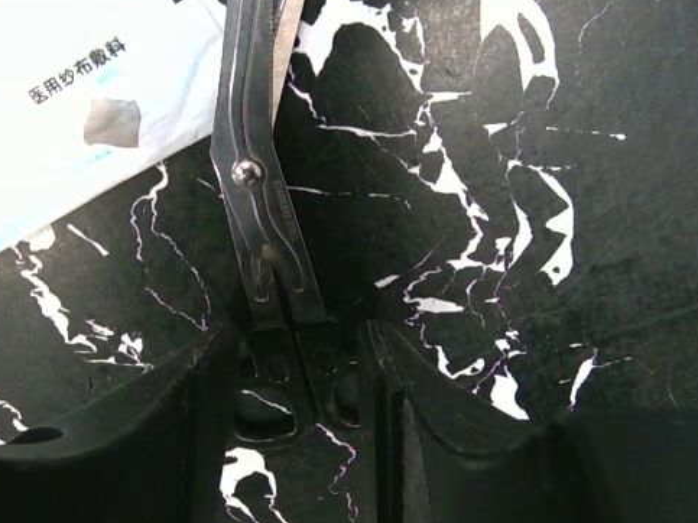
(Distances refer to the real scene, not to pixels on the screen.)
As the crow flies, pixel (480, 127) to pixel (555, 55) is 0.020 m.
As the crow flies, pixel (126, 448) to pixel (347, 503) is 0.153 m.
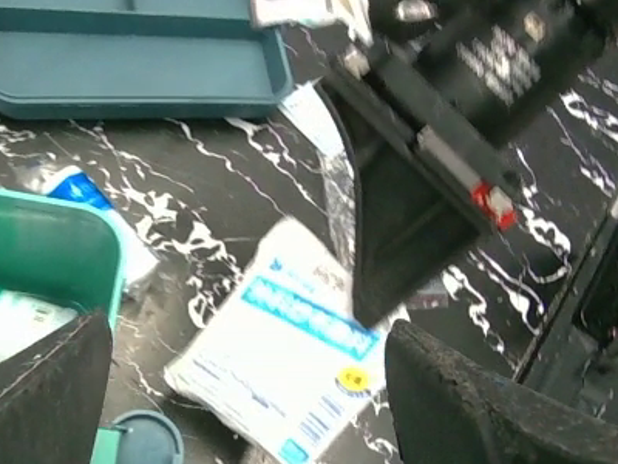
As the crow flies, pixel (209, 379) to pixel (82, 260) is 0.089 m.
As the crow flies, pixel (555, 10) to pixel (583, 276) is 0.341 m.
